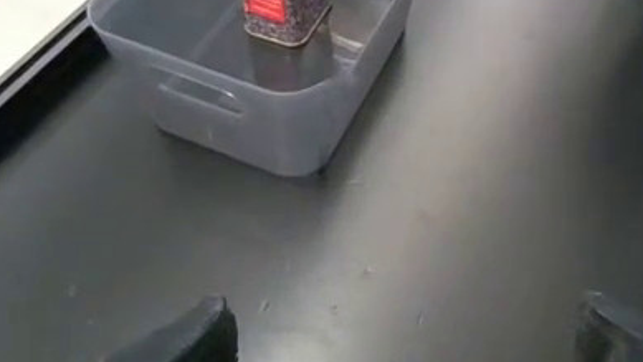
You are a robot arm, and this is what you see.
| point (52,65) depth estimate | 15.5 inches. |
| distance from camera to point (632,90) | 15.0 inches. |
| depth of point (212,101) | 11.7 inches. |
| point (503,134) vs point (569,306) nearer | Point (569,306). |
